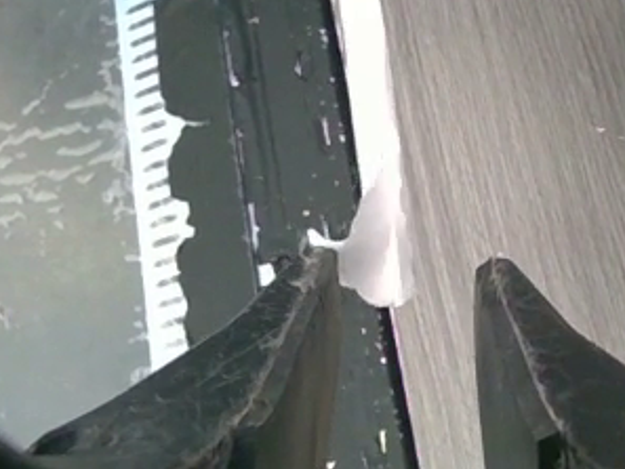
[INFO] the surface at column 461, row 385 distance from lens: 16 in.
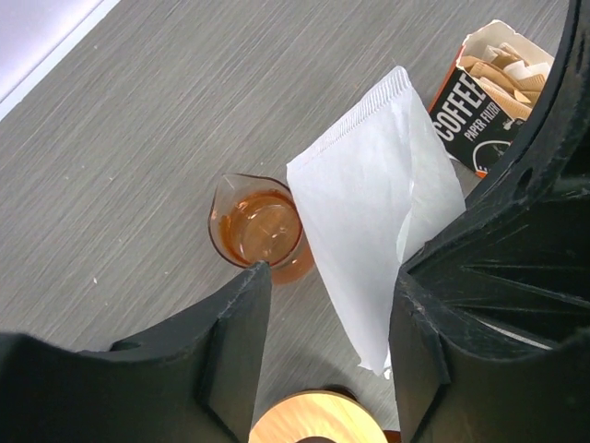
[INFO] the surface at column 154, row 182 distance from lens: 18 in.
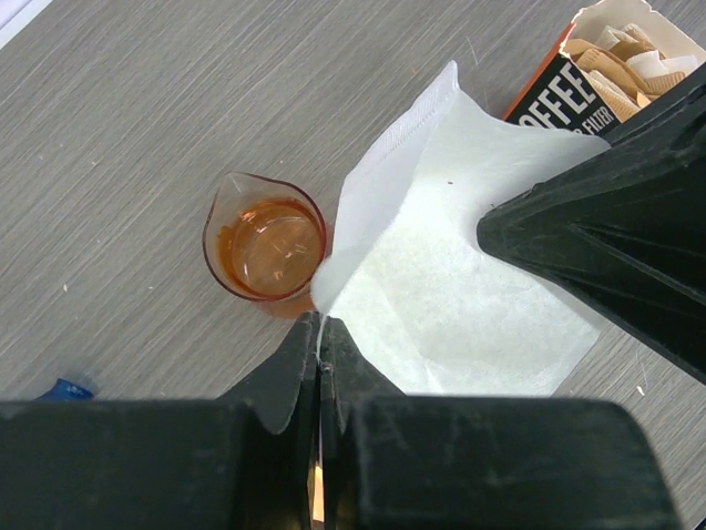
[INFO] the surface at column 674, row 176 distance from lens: 4 in.
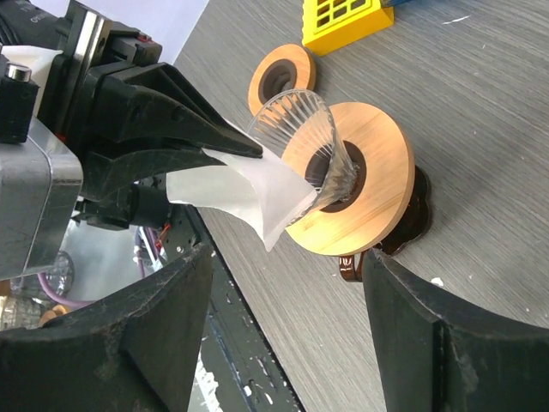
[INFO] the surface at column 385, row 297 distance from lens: 4 in.
